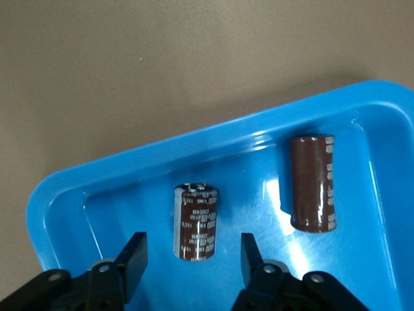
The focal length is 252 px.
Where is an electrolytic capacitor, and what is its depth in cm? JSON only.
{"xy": [196, 222], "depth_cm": 15.6}
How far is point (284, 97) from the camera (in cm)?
17.6
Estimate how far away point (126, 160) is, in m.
0.152
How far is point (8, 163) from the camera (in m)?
0.191
